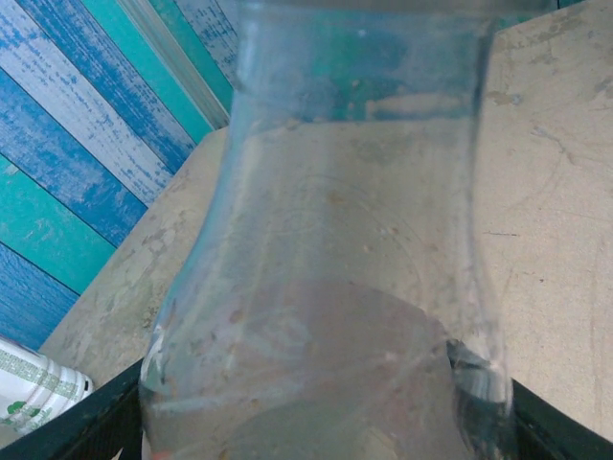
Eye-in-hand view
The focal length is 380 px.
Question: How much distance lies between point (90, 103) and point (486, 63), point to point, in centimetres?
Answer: My estimate is 60.8 centimetres.

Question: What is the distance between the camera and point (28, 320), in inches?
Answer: It's 20.2 inches away.

